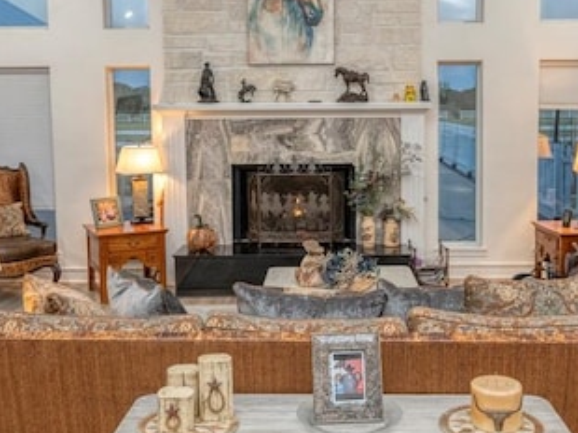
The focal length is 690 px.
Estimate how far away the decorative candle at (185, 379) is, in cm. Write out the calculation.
Opposite edges: (195, 363), (197, 421)
True size ≈ 17.8 cm
Size in pixels = √((197 − 195)² + (421 − 363)²) = 58 px
Depth = focal length × true size ÷ size in pixels = 690 × 17.8 ÷ 58 = 211.8 cm
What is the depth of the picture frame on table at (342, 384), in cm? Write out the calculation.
Opposite edges: (346, 333), (346, 424)
True size ≈ 27.7 cm
Size in pixels = 424 − 333 = 91 px
Depth = focal length × true size ÷ size in pixels = 690 × 27.7 ÷ 91 = 210.0 cm
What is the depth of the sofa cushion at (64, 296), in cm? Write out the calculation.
Opposite edges: (22, 304), (105, 308)
True size ≈ 33.4 cm
Size in pixels = √((105 − 22)² + (308 − 304)²) = 83 px
Depth = focal length × true size ÷ size in pixels = 690 × 33.4 ÷ 83 = 277.7 cm
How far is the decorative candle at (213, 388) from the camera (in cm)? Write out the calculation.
Opposite edges: (215, 353), (216, 423)
True size ≈ 21.7 cm
Size in pixels = √((216 − 215)² + (423 − 353)²) = 70 px
Depth = focal length × true size ÷ size in pixels = 690 × 21.7 ÷ 70 = 213.9 cm
